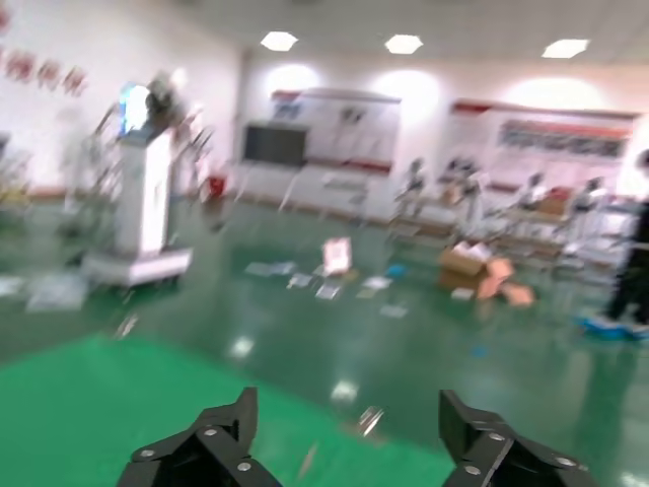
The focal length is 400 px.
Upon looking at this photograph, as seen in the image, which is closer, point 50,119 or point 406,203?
point 50,119

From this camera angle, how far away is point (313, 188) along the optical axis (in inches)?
307.39

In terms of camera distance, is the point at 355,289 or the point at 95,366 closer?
the point at 95,366

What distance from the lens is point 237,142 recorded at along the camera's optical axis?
8198 millimetres

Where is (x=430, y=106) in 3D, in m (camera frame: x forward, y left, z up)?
(7.079, -1.855, 2.504)

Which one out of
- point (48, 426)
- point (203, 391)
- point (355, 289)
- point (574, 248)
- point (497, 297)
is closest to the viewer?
point (48, 426)

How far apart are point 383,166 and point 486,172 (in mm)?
1804

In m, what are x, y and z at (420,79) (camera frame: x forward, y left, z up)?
(7.105, -1.682, 2.990)

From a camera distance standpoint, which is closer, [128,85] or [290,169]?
[128,85]

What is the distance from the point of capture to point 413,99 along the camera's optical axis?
7.161 meters

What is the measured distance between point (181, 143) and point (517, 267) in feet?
17.401

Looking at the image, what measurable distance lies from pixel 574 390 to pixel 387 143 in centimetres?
549.5

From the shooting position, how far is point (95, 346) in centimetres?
76.3

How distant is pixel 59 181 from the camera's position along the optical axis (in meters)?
5.922

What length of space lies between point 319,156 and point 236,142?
1.834 m

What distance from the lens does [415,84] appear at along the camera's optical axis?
280.86 inches

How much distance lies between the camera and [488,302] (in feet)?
14.248

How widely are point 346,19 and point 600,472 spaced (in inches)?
254.85

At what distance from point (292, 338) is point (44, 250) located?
8.685 feet

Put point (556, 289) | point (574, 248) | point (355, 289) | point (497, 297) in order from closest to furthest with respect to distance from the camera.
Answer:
point (355, 289) → point (497, 297) → point (556, 289) → point (574, 248)

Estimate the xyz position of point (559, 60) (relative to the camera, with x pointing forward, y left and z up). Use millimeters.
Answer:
(6432, -3808, 3041)

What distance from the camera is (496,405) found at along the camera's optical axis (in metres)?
2.361

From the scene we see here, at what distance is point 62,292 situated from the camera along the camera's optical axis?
2.821 m
